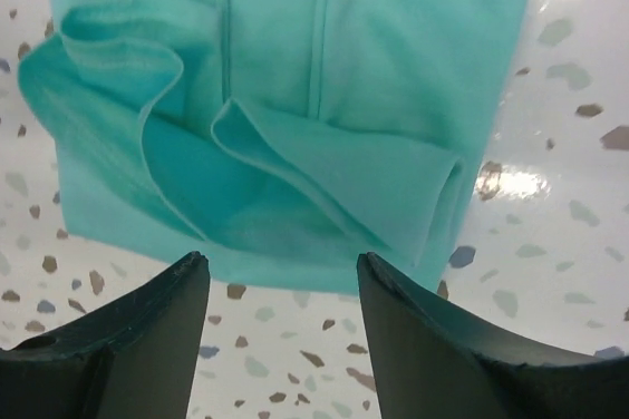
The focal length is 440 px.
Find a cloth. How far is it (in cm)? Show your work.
Pixel: (345, 116)
Edge pixels: (35, 113), (493, 113)
Size in the image = 493 - 35 = 458 px
True size: about 22.2 cm
Distance = focal length * true size / size in the image = 440 * 22.2 / 458 = 21.3 cm
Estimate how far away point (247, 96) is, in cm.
23.4
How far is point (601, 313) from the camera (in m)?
0.236
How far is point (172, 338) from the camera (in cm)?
10.3
